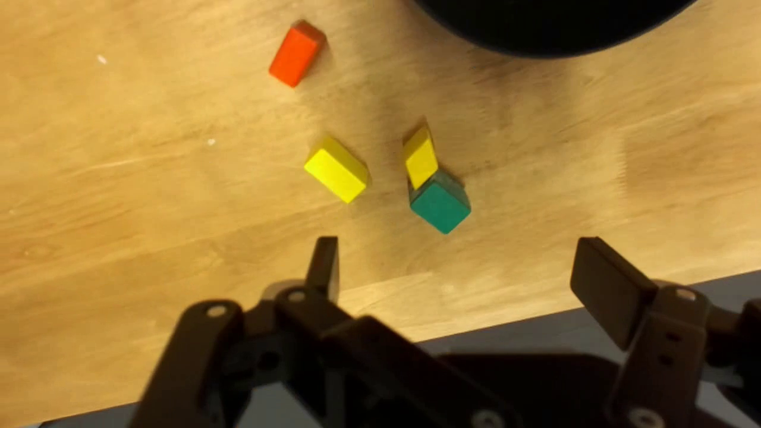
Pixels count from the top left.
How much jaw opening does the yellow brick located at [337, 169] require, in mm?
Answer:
~39 mm.
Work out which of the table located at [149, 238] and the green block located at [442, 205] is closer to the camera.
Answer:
The green block.
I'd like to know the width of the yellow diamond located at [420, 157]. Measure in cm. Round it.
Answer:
~2 cm.
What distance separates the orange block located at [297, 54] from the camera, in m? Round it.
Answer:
~0.23 m.
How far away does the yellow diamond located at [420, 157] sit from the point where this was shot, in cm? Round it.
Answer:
~26 cm.
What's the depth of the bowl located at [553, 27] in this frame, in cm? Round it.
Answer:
~21 cm.
